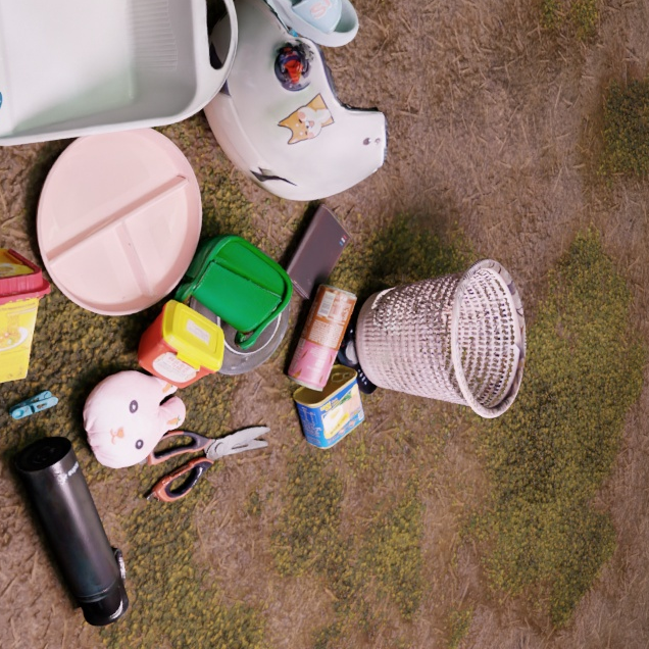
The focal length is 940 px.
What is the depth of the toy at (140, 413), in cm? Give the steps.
Opposite edges: (83, 417), (185, 417)
True size ≈ 12.8 cm
Size in pixels = 185 - 83 = 102 px
Depth = focal length · true size / size in pixels = 940 · 12.8 / 102 = 118.0 cm
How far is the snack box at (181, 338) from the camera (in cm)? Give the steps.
Opposite edges: (148, 326), (218, 370)
True size ≈ 10.2 cm
Size in pixels = √((218 - 148)² + (370 - 326)²) = 83 px
Depth = focal length · true size / size in pixels = 940 · 10.2 / 83 = 115.5 cm
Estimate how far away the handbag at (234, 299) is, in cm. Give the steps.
Opposite edges: (197, 251), (280, 314)
True size ≈ 13.4 cm
Size in pixels = √((280 - 197)² + (314 - 251)²) = 104 px
Depth = focal length · true size / size in pixels = 940 · 13.4 / 104 = 121.1 cm
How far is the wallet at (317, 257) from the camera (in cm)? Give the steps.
Opposite edges: (336, 217), (296, 293)
True size ≈ 12.4 cm
Size in pixels = √((336 - 296)² + (293 - 217)²) = 86 px
Depth = focal length · true size / size in pixels = 940 · 12.4 / 86 = 135.5 cm
